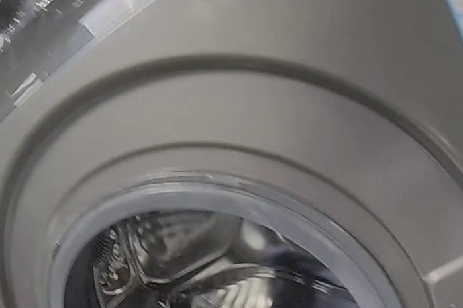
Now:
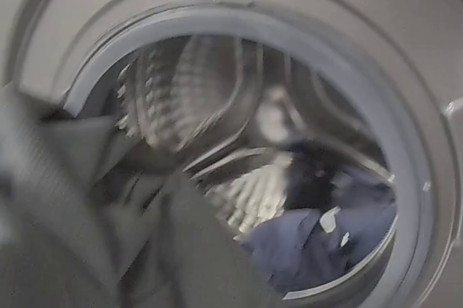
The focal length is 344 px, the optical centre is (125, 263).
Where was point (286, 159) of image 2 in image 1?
[269, 272]
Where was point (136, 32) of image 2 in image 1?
[125, 201]
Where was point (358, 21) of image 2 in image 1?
[343, 199]
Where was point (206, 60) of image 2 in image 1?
hidden
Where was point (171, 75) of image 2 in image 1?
hidden
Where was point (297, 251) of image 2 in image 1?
out of view
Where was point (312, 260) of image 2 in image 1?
out of view
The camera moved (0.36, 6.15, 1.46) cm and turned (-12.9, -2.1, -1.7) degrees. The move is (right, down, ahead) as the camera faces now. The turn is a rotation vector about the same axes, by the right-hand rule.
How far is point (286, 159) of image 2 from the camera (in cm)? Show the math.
Match in image 1: (269, 272)
Lens distortion: too large to triangulate
Depth by eye ≈ 48.7 cm
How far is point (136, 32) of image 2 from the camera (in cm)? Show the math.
Match in image 1: (125, 201)
Lens distortion: too large to triangulate
Depth by eye ≈ 20.5 cm
